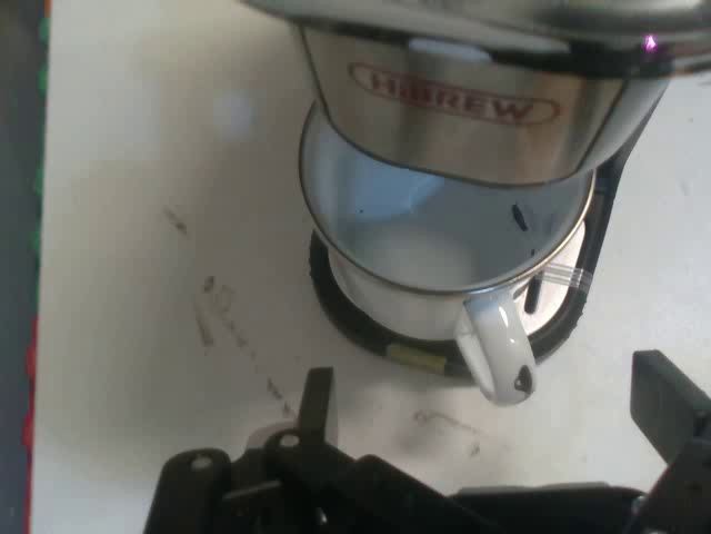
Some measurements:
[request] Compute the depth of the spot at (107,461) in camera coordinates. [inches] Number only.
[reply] 10.8
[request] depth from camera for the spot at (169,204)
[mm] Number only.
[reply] 312
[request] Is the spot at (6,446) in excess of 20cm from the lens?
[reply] Yep
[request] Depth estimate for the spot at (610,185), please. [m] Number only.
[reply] 0.275
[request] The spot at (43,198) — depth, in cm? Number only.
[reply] 32.1
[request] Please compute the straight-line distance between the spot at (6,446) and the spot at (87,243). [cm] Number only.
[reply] 9.8
